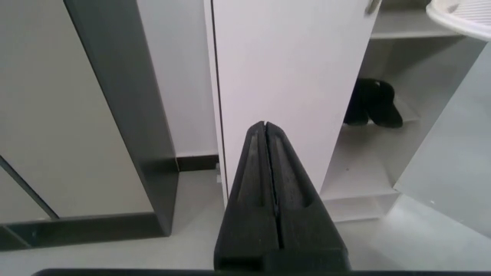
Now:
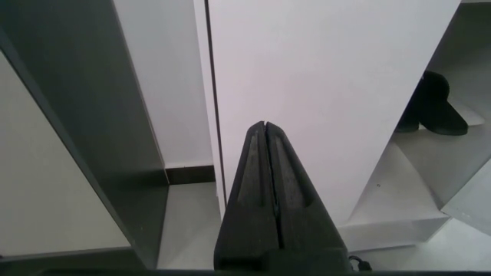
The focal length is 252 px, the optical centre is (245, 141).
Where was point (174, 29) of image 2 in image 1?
[187, 47]
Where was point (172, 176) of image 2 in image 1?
[181, 164]
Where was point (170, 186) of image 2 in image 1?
[180, 173]
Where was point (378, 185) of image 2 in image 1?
[347, 169]
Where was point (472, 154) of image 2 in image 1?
[411, 142]
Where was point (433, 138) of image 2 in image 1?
[389, 131]
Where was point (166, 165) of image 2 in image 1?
[176, 155]
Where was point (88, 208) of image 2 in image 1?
[126, 179]
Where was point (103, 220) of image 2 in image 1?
[136, 189]
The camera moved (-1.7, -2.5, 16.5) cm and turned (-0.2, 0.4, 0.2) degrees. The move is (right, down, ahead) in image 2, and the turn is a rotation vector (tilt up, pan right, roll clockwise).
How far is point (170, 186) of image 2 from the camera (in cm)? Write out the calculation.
In image 1: (180, 173)
Lens distortion: small
Without the rotation = (180, 173) rotated by (0.2, -0.4, -0.2) degrees = (178, 172)
Parallax in y = 172 − 186 = -14 px
Pixels from centre = 172 − 141 = 31 px
Depth = (focal length × move down − pixels from centre × move ahead) / parallax = (252 × (-2.5) − 31 × 16.5) / (-14) = (-630 − 511.5) / (-14) = -1141.5 / (-14) = 81.5 cm
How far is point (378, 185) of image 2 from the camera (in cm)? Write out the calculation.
In image 1: (347, 169)
Lens distortion: small
Without the rotation = (347, 169) rotated by (0.2, -0.4, -0.2) degrees = (345, 168)
Parallax in x = 345 − 378 = -33 px
Pixels from centre = 345 − 245 = 100 px
Depth = (focal length × move right − pixels from centre × move ahead) / parallax = (252 × (-1.7) − 100 × 16.5) / (-33) = (-428.4 − 1650) / (-33) = -2078.4 / (-33) = 63.0 cm
